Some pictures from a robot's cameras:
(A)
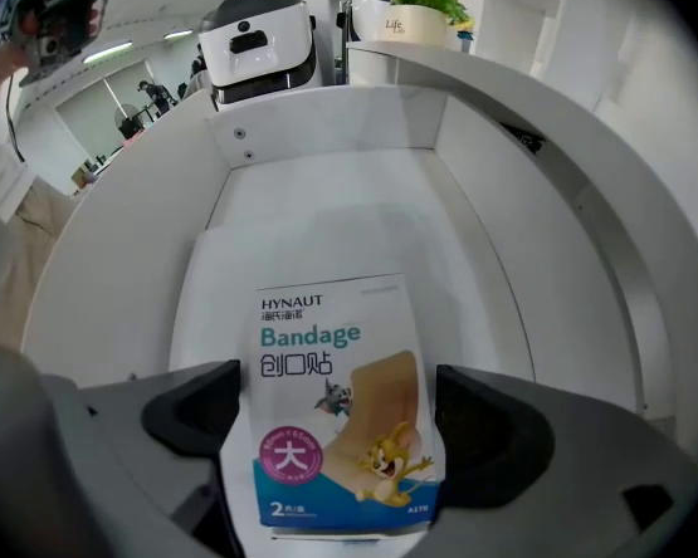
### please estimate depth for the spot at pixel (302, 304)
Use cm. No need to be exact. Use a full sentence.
The camera depth at the spot at pixel (302, 304) is 10 cm.

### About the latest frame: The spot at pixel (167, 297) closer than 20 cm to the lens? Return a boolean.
True

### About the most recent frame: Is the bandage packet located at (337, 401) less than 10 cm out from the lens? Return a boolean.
True

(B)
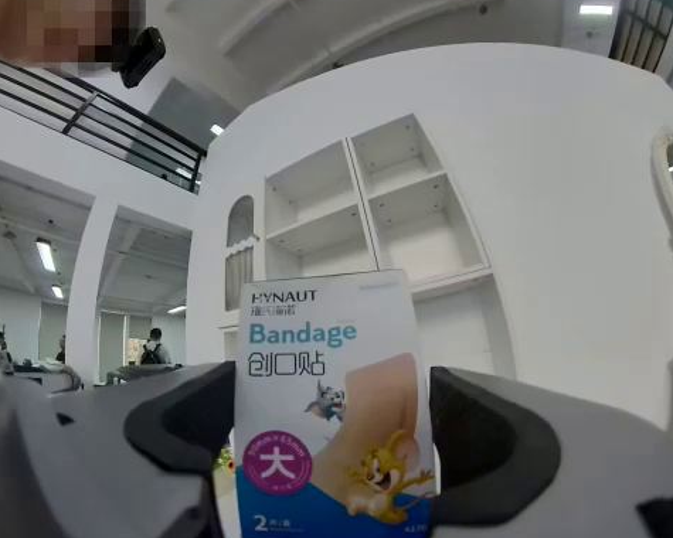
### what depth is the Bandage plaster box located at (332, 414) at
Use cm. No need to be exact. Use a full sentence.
From the lens, the Bandage plaster box located at (332, 414) is about 7 cm away.

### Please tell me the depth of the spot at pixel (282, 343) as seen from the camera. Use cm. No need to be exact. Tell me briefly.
The spot at pixel (282, 343) sits 8 cm from the camera.

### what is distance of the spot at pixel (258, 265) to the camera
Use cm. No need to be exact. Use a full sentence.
In camera coordinates, the spot at pixel (258, 265) has a depth of 78 cm.

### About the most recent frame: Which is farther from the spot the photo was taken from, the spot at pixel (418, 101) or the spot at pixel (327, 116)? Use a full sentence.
Comparing the spot at pixel (418, 101) with the spot at pixel (327, 116), the object at greater depth is the spot at pixel (327, 116).

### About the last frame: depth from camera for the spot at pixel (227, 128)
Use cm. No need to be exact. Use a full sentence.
The spot at pixel (227, 128) is at a depth of 216 cm.

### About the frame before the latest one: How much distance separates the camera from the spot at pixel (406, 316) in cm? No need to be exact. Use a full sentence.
The z-distance from the camera to the spot at pixel (406, 316) is 10 cm.

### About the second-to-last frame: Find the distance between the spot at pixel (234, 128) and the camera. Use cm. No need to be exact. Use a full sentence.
From the lens, the spot at pixel (234, 128) is about 17 cm away.

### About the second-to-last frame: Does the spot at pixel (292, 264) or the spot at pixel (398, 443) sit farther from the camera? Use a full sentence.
Of the spot at pixel (292, 264) and the spot at pixel (398, 443), the more distant from the viewpoint is the spot at pixel (292, 264).

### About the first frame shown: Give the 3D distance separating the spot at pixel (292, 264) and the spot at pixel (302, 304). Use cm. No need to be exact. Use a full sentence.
Going straight from the spot at pixel (292, 264) to the spot at pixel (302, 304) covers 5 cm.

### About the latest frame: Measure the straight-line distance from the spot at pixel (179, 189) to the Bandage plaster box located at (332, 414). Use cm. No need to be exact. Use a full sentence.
The spot at pixel (179, 189) and the Bandage plaster box located at (332, 414) sit about 262 cm from each other.

